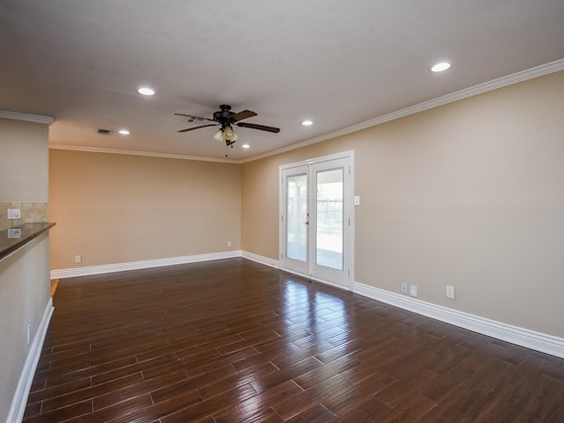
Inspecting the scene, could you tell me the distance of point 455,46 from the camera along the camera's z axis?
87.8 inches

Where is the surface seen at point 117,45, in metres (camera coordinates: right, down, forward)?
(-1.26, -1.26, 2.15)

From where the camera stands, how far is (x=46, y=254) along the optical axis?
11.9 ft

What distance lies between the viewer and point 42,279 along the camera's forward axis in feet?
10.5

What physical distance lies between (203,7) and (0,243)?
5.82 ft

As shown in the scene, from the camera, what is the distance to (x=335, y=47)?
2.22 m

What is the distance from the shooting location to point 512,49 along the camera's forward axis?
230 centimetres

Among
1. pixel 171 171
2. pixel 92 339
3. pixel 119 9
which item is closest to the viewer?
pixel 119 9

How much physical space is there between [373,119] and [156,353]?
3.87m

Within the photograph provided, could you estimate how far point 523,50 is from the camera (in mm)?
2313

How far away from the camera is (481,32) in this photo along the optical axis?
6.71 ft

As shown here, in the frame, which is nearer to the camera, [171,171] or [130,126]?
[130,126]

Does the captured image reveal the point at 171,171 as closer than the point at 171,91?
No

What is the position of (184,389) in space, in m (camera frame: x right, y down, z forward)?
(-0.72, 1.32, 2.10)

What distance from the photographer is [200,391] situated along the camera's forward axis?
2074 millimetres

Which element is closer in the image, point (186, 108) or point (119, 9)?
point (119, 9)

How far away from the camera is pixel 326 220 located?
5.01 m

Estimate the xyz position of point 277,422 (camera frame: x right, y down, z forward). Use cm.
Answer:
(-3, 132, 178)

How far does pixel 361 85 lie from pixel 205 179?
4931 millimetres

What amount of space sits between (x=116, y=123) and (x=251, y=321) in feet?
11.0

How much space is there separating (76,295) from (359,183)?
465 centimetres

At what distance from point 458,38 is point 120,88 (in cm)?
307

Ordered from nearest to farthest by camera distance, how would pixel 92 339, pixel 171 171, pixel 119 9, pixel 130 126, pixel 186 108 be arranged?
pixel 119 9 < pixel 92 339 < pixel 186 108 < pixel 130 126 < pixel 171 171
